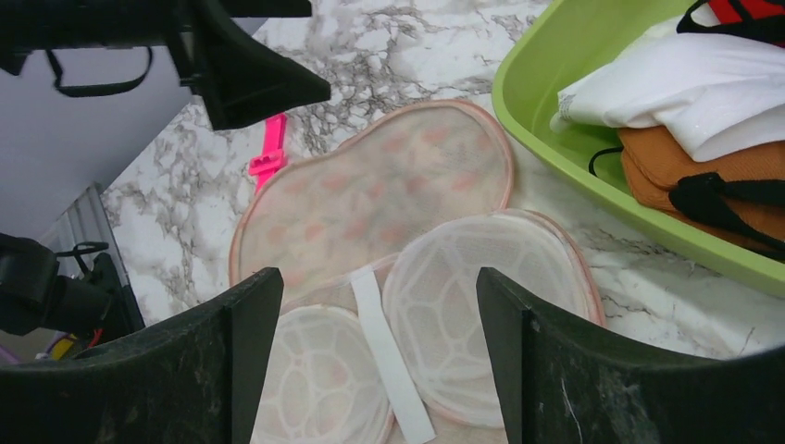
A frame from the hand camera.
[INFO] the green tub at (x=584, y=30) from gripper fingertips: 307 mm.
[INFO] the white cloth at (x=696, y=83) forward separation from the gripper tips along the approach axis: 117 mm.
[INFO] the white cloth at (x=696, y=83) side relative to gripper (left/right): Right.
